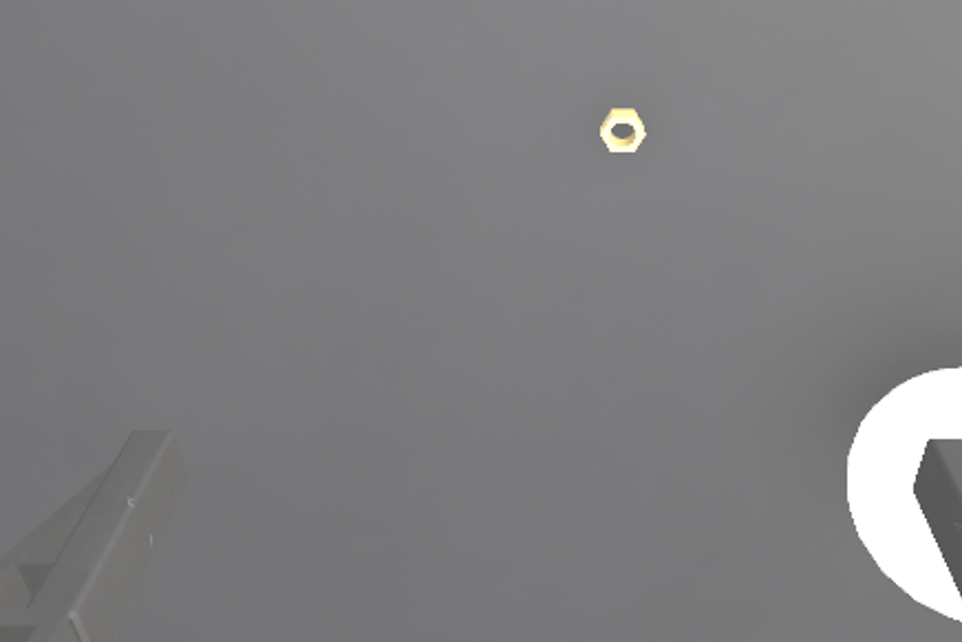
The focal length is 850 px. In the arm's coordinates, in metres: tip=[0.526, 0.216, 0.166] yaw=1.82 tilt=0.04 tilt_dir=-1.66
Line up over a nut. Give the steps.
Nut: at (627, 142)
Spot straight below the gripper: (571, 122)
Error right in the image: about 0.015 m
Error up in the image: about -0.004 m
Image right, in the arm's axes = (cos(yaw), sin(yaw)) = (cos(1.82), sin(1.82)) = (-0.247, 0.969)
Image up, in the arm's axes = (-sin(yaw), cos(yaw)) = (-0.969, -0.247)
Move = error right * image right + error up * image up = 0.015 * (-0.247, 0.969) + (-0.004) * (-0.969, -0.247) = (0.000, 0.016) m
New position = tip + move = (0.526, 0.216) + (0.000, 0.016) = (0.526, 0.232) m
Length of the move = sqrt(0.000^2 + 0.016^2) = 0.016 m
Lined up to begin with (within 0.02 m)? 0.016 < 0.02, so yes
